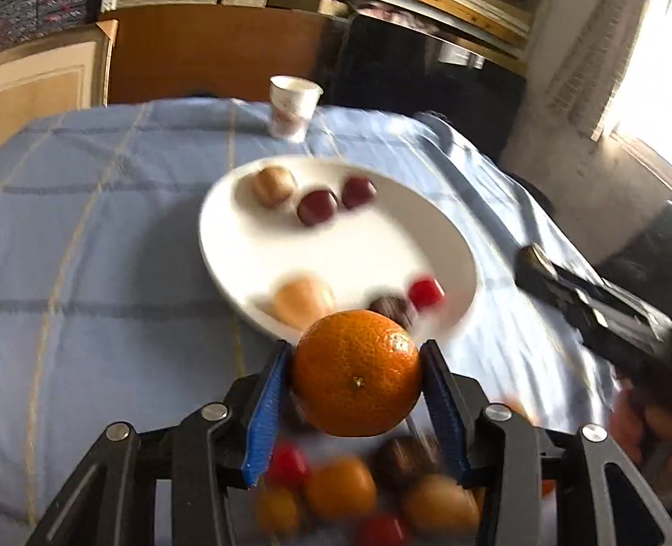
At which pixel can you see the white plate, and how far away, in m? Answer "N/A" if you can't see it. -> (x=251, y=256), 0.281 meters
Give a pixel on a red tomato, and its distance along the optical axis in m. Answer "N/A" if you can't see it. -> (x=426, y=291), 0.264 meters
